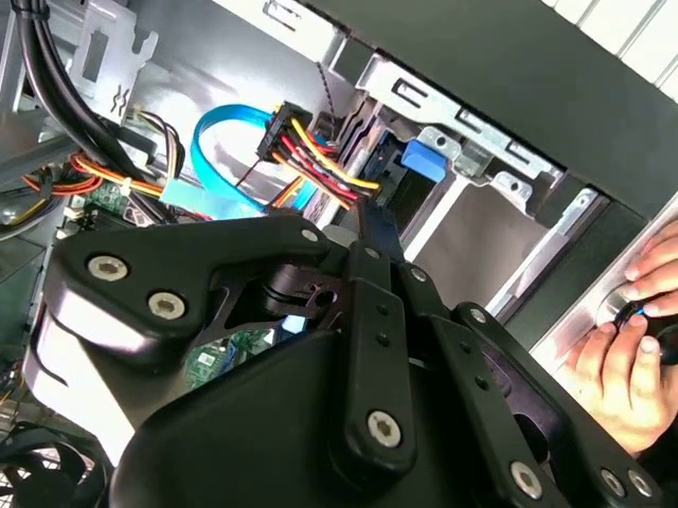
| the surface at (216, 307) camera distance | 9.8 centimeters. |
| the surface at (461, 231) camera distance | 27.7 centimeters. |
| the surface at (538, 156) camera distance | 14.9 centimeters. |
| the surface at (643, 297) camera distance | 35.9 centimeters. |
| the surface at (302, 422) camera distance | 6.7 centimeters. |
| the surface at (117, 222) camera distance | 31.0 centimeters. |
